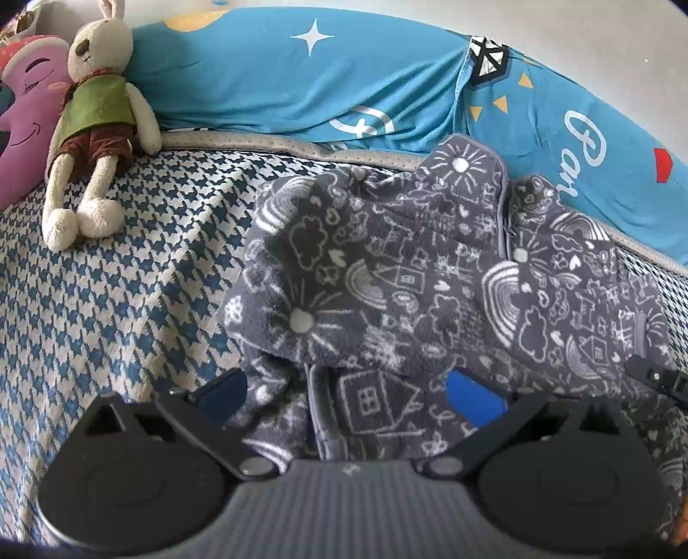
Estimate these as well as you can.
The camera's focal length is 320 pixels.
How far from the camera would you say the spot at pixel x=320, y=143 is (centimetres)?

Close to 35 centimetres.

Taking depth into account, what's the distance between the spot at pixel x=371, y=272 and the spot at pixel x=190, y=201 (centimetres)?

Roughly 19 centimetres in a straight line.

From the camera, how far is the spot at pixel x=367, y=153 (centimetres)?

I'd estimate 34 centimetres.

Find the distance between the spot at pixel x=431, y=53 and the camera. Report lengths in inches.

Close to 11 inches.

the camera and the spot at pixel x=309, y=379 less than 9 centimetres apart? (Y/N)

N

